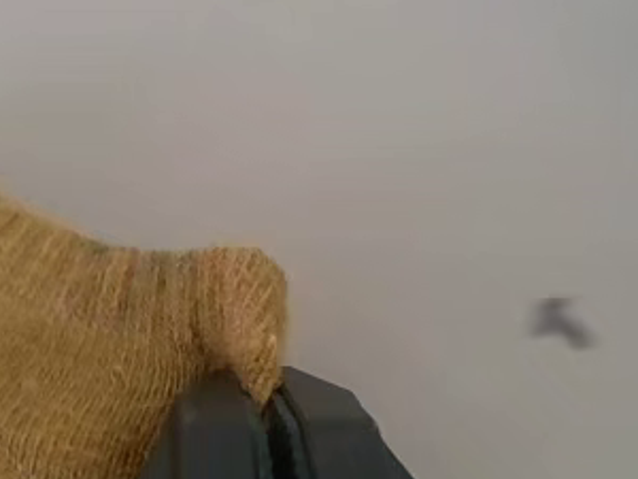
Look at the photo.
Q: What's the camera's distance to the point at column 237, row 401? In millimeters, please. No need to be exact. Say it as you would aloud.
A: Seventy-eight millimetres.
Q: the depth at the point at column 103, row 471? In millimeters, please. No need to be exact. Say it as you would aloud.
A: Eighty-seven millimetres.
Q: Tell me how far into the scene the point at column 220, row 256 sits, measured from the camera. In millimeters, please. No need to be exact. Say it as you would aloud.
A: One hundred millimetres.
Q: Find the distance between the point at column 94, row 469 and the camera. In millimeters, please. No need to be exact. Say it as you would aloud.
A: Eighty-seven millimetres.
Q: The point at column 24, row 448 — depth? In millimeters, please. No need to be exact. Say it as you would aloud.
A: Eighty-seven millimetres.
